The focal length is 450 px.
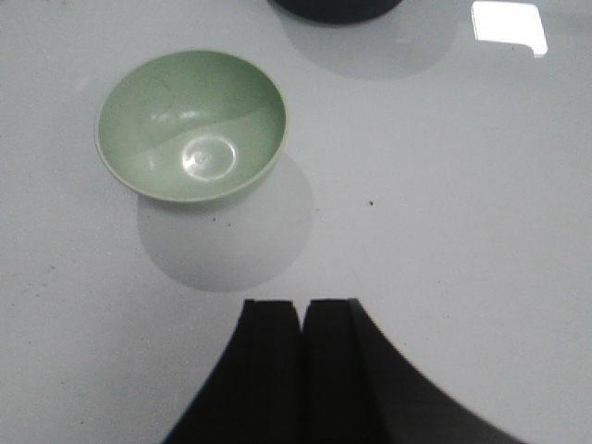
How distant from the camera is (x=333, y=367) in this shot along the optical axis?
0.089 m

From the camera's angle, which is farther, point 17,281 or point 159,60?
point 159,60

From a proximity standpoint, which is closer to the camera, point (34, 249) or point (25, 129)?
point (34, 249)

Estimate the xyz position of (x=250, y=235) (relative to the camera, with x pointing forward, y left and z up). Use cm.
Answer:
(35.5, 3.3, -1.9)

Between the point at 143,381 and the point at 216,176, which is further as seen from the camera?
the point at 216,176

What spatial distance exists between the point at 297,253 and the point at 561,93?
0.976ft

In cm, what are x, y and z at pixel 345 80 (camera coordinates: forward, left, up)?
(42.9, -4.9, 12.2)

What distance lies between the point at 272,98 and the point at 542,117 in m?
0.249

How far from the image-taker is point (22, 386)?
0.984 feet

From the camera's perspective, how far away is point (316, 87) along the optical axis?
42.5 centimetres

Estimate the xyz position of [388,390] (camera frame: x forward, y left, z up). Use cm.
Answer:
(8.0, -1.7, -3.1)

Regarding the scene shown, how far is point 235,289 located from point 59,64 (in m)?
0.274

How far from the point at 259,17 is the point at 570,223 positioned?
342mm

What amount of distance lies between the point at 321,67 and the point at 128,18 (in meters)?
0.199

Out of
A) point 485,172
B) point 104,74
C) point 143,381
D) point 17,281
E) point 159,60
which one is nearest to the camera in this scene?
point 143,381

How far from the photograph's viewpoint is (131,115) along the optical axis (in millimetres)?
366

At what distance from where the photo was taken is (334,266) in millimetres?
346

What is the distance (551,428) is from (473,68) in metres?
0.312

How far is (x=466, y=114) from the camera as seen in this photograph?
0.415 metres

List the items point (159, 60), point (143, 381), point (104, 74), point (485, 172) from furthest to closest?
point (104, 74)
point (485, 172)
point (159, 60)
point (143, 381)

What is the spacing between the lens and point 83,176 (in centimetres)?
37.2

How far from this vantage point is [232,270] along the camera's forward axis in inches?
13.42

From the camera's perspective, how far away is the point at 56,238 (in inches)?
13.63
